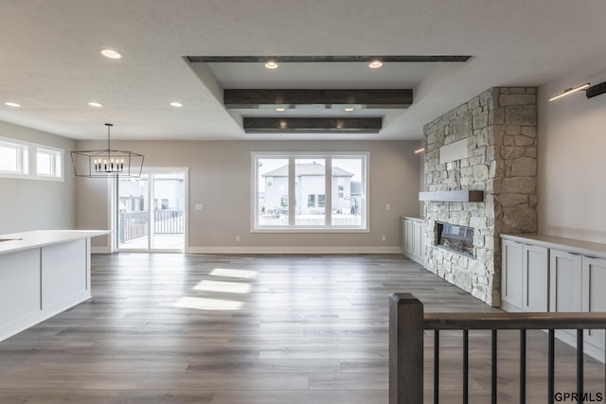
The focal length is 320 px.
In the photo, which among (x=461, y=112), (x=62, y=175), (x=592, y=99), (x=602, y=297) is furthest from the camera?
(x=62, y=175)

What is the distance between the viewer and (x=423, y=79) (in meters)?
4.34

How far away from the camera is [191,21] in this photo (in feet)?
7.85

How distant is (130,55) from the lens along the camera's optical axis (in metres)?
2.97

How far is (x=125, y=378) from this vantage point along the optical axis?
238 cm

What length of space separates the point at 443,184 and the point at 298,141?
139 inches

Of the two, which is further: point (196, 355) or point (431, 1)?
point (196, 355)

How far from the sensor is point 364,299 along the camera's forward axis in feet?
13.7

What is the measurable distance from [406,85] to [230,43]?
289 cm

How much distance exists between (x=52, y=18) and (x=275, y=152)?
534 centimetres

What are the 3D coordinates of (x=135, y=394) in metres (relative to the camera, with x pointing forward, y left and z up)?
(2.20, 1.16, -1.34)

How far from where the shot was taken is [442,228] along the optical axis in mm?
5570

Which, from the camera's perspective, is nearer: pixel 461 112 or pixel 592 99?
pixel 592 99

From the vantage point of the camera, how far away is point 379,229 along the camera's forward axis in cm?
755

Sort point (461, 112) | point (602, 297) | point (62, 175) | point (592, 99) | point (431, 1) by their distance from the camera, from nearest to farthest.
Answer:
point (431, 1) < point (602, 297) < point (592, 99) < point (461, 112) < point (62, 175)

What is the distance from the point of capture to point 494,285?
396 cm

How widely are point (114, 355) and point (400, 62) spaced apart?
4.22 meters

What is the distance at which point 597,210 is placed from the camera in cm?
315

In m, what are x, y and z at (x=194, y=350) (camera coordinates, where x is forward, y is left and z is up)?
(2.81, 0.97, -1.32)

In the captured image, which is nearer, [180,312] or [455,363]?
[455,363]

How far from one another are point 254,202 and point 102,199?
3.62 m

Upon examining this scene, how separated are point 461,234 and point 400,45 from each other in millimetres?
3272

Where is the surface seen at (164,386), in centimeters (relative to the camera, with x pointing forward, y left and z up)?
(229, 100, -134)
